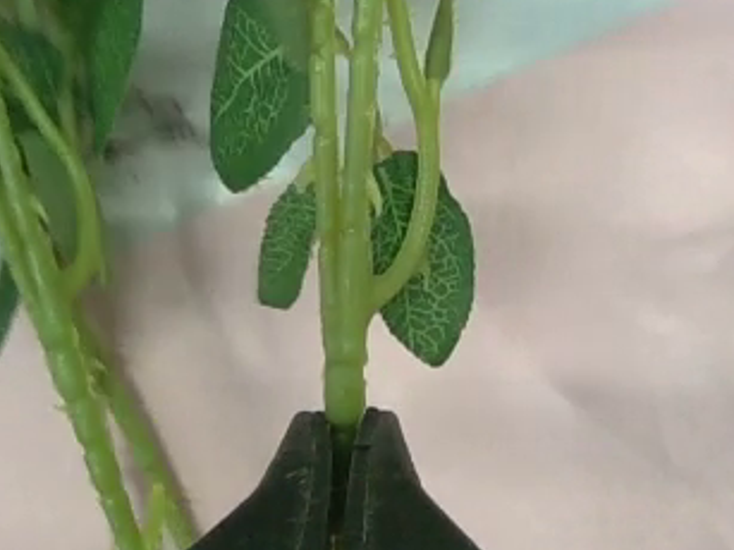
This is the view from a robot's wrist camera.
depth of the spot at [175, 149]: 22.4 cm
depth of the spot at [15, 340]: 23.0 cm
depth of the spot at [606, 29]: 20.8 cm
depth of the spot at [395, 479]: 11.2 cm
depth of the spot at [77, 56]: 20.3 cm
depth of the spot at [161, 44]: 22.4 cm
